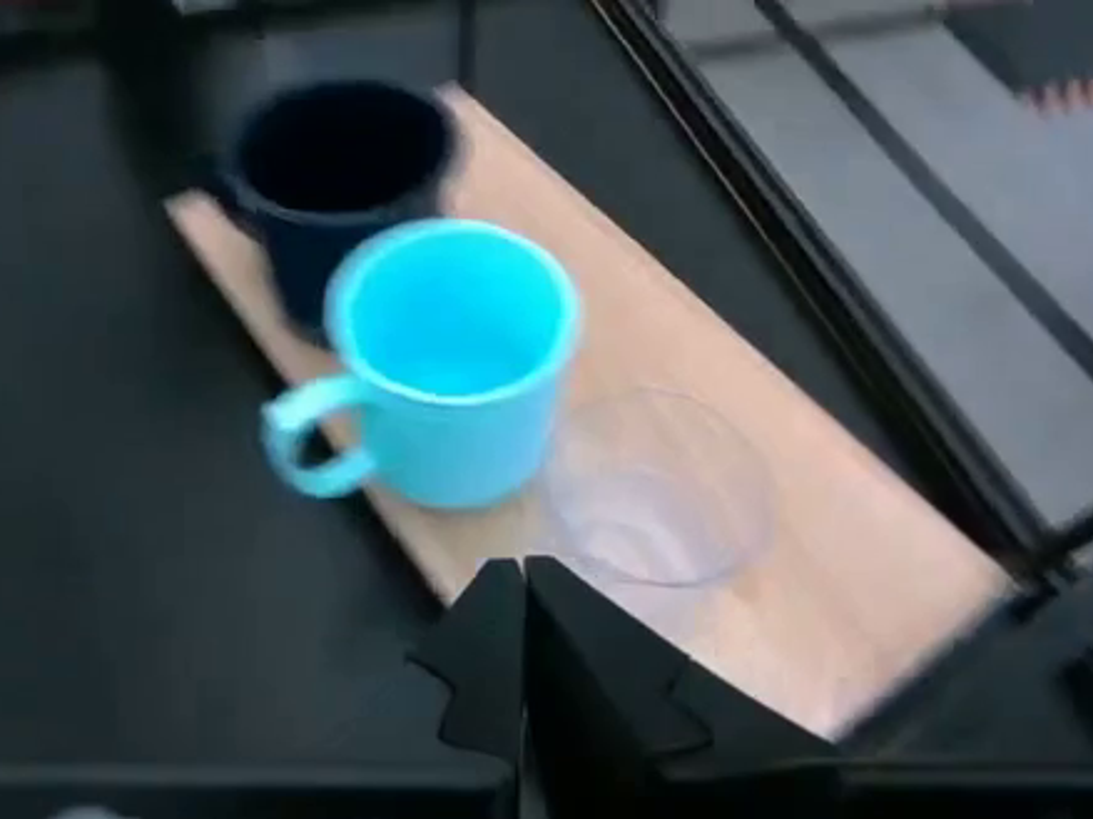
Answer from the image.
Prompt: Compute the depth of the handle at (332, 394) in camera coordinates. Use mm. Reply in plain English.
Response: The handle at (332, 394) lies at roughly 279 mm from the camera.

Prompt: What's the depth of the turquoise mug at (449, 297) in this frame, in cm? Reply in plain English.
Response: The camera sees the turquoise mug at (449, 297) at a depth of 32.2 cm.

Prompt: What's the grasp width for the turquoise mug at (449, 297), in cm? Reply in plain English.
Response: The true width of the turquoise mug at (449, 297) is 8.1 cm.

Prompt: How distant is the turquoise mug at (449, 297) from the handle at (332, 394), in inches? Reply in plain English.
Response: Measured in 3D, the distance from the handle at (332, 394) to the turquoise mug at (449, 297) is 2.9 in.

